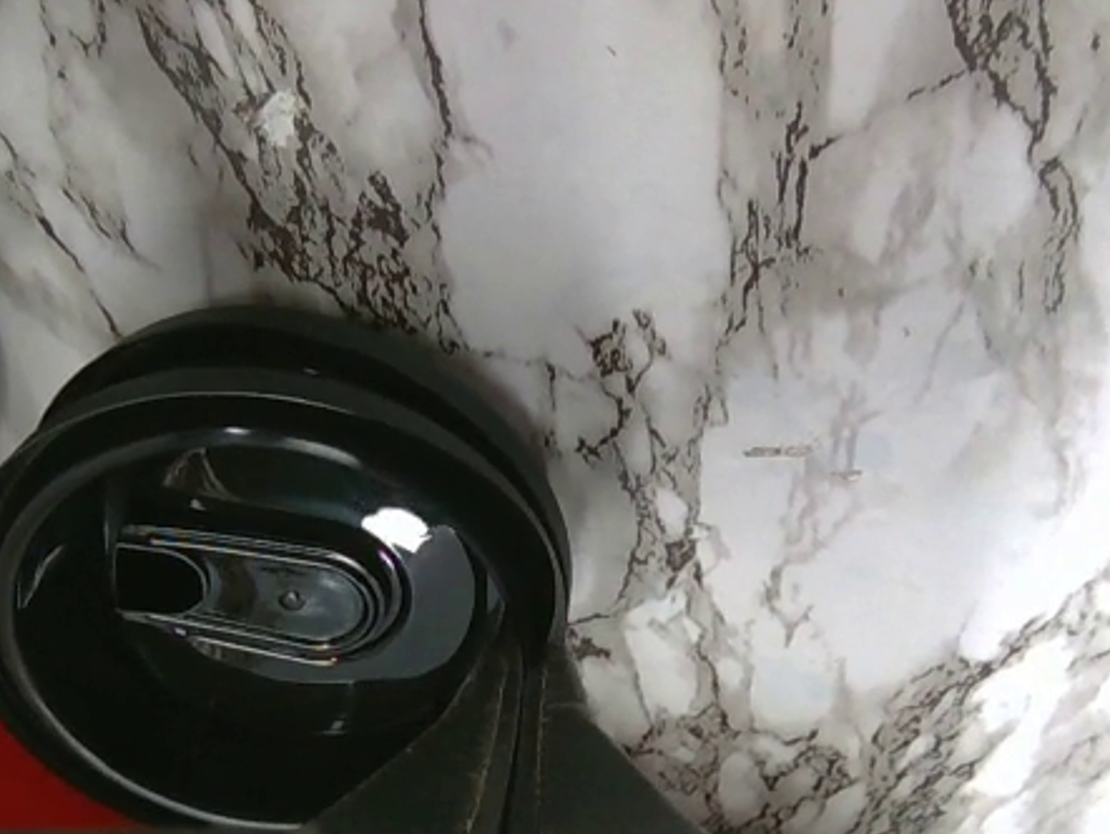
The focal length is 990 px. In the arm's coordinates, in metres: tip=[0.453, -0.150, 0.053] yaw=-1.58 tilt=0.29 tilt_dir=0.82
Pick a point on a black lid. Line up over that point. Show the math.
Black lid: pixel (244, 606)
Where the gripper would land: (549, 611)
Gap right in the image ≈ -0.050 m
Gap up in the image ≈ -0.002 m
Image right, in the arm's axes = (cos(yaw), sin(yaw)) = (cos(-1.58), sin(-1.58)) = (-0.009, -1.000)
Image up, in the arm's axes = (-sin(yaw), cos(yaw)) = (1.000, -0.009)
Move = gap right * image right + gap up * image up = -0.050 * (-0.009, -1.000) + (-0.002) * (1.000, -0.009) = (-0.002, 0.050) m
Target = tip + move = (0.453, -0.150) + (-0.002, 0.050) = (0.451, -0.100) m
Distance to move = sqrt((-0.002)^2 + 0.050^2) = 0.050 m
Lined up before the move (within 0.02 m)? 0.050 >= 0.02, so no
